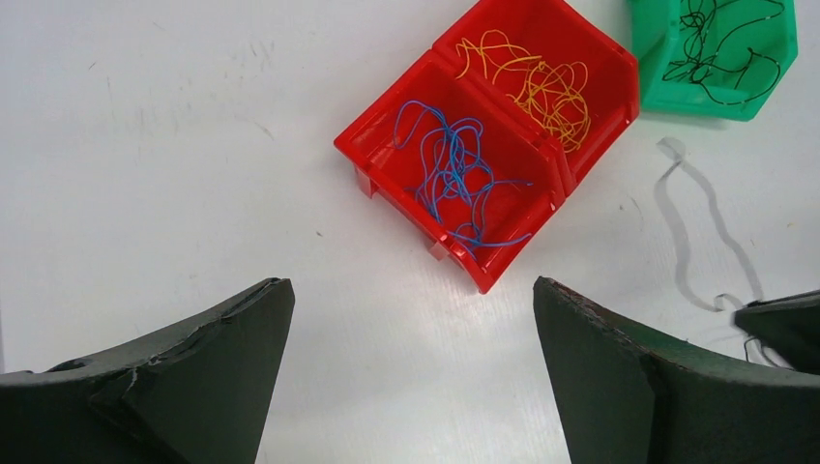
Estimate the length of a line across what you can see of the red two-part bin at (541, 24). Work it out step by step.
True size: about 18.0 cm
Opposite edges: (420, 58), (573, 190)
Apparent size = sqrt((573 - 420)^2 + (190 - 58)^2) = 202 px
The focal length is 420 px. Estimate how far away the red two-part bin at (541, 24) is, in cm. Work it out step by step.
Distance from the camera = focal length * true size / apparent size = 420 * 18.0 / 202 = 37.4 cm
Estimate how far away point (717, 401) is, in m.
0.058
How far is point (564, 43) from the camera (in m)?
0.397
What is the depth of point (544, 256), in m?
0.414
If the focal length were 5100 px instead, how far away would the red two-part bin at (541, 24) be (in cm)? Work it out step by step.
Distance from the camera = focal length * true size / apparent size = 5100 * 18.0 / 202 = 454.5 cm
